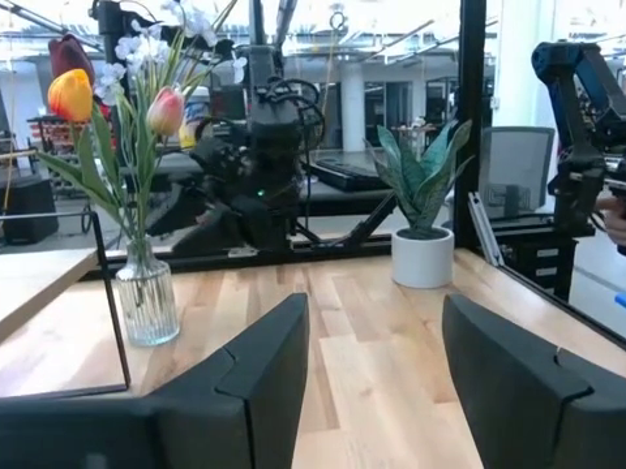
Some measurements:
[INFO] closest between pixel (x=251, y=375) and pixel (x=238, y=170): pixel (x=251, y=375)
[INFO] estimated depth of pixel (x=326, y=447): 0.32 m
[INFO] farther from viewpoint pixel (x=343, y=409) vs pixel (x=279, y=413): pixel (x=343, y=409)
